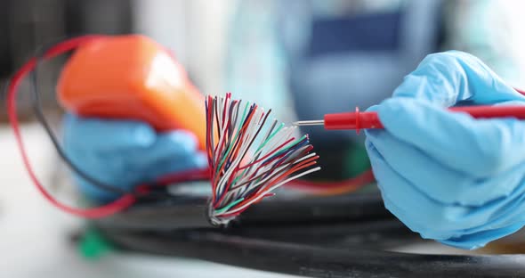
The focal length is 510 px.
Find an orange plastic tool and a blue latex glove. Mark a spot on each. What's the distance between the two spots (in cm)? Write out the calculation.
Orange plastic tool: pixel (132, 85), depth ≈ 42.8 cm
Blue latex glove: pixel (125, 152), depth ≈ 48.1 cm
Difference across the image ≈ 6.2 cm
Depth difference = 48.1 − 42.8 = 5.3 cm
Total distance = √(difference across the image² + depth difference²) = √(6.2² + 5.3²) = 8.2 cm
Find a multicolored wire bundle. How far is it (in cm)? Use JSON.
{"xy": [249, 156], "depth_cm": 33.9}
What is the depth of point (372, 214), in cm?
41.1
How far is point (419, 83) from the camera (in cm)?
29.6
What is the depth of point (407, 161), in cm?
28.8
